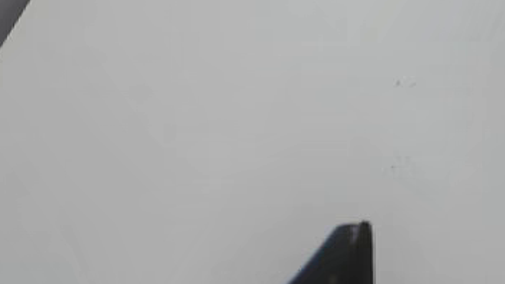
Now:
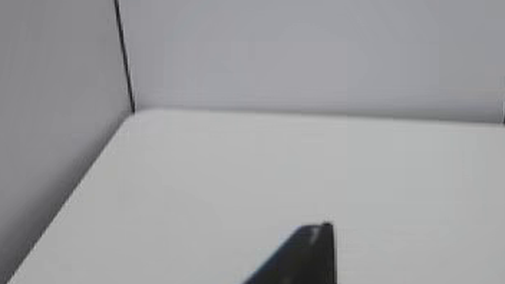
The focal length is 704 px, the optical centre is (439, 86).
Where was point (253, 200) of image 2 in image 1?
out of view
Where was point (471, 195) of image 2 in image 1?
out of view
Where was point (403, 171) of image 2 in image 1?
out of view
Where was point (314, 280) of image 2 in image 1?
on the gripper
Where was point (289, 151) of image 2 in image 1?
out of view
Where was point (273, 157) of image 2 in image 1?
out of view
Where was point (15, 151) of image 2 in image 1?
out of view
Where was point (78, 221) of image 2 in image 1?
out of view
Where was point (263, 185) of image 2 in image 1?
out of view
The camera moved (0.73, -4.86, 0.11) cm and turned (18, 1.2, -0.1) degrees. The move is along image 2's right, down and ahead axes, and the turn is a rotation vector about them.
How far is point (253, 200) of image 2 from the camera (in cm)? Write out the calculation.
Same point in image 1: out of view, so can't triangulate
Estimated depth ≈ 60.2 cm
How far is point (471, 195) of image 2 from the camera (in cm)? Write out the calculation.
Same point in image 1: out of view, so can't triangulate
Estimated depth ≈ 62.4 cm
